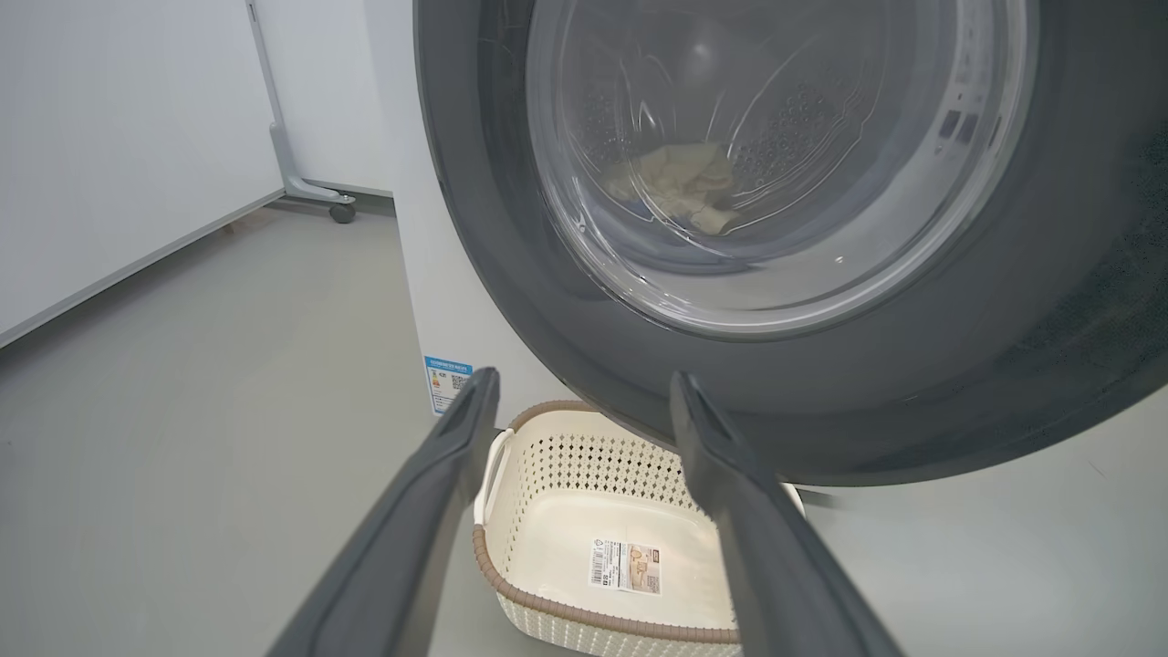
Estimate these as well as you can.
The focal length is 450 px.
farther object (the label sticker seen at (626, 562) | the washing machine seen at (800, 199)): the label sticker
length (the label sticker seen at (626, 562)): 7.9 centimeters
